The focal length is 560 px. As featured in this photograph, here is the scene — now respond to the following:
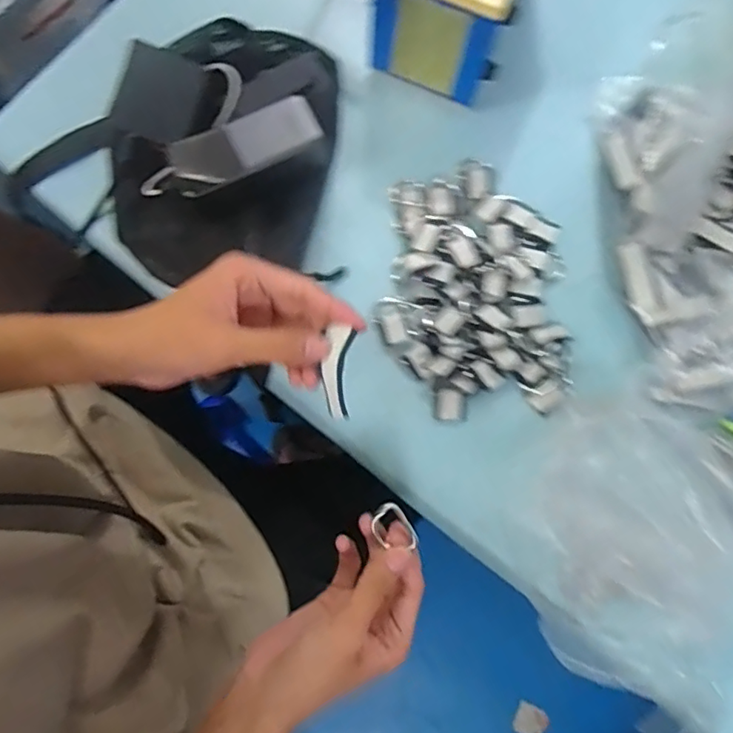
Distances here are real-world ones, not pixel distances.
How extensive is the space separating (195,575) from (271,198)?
0.363 m

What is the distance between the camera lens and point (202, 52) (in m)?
0.539

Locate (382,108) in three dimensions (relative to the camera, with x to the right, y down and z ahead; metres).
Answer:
(0.016, -0.257, 0.560)

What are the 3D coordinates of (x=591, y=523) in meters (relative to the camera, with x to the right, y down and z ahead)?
(0.158, 0.110, 0.394)

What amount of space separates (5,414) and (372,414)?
0.367 meters

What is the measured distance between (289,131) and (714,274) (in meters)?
0.397

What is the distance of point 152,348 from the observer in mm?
344

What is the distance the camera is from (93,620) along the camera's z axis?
1.479ft

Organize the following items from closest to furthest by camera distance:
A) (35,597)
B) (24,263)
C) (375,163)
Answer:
(35,597) < (375,163) < (24,263)

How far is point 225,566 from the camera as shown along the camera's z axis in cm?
55.9

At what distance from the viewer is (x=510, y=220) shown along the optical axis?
20.63 inches

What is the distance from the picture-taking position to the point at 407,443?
0.491m

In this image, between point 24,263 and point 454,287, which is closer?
point 454,287

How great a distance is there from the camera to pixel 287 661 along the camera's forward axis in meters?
0.352

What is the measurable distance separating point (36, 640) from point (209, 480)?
22.2 cm

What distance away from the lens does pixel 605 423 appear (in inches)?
17.42

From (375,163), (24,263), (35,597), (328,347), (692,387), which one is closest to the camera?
(328,347)

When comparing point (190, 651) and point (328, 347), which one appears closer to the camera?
point (328, 347)

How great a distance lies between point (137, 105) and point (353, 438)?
35.6 centimetres

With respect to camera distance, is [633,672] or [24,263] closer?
[633,672]

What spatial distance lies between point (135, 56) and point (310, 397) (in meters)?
0.336

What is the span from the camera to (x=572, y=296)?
0.528m

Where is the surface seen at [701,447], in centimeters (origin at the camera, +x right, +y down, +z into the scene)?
(27.8, 6.7, 46.6)
